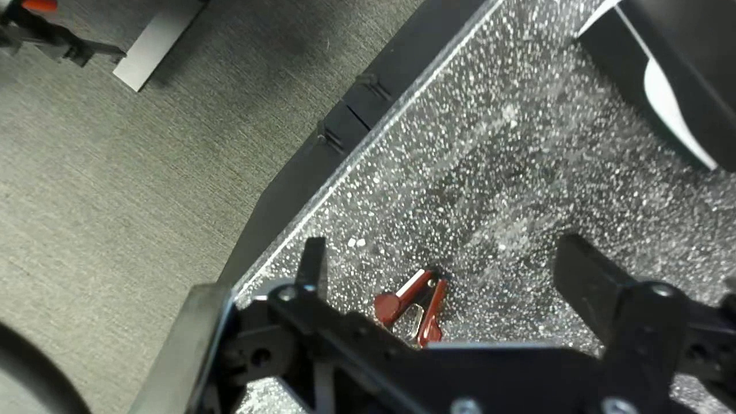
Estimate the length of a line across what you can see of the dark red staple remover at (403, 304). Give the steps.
Actual span ≈ 5.0 cm
Edges: (373, 301), (438, 308)
Span in pixels = sqrt((438 - 373)^2 + (308 - 301)^2) = 65 px
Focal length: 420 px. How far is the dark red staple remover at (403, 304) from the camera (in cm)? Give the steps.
Distance from the camera = focal length * actual span / span in pixels = 420 * 5.0 / 65 = 32.3 cm
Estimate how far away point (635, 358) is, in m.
0.083
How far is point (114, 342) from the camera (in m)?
1.277
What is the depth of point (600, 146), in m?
0.312
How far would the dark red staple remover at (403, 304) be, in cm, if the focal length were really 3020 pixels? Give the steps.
Distance from the camera = focal length * actual span / span in pixels = 3020 * 5.0 / 65 = 232.3 cm
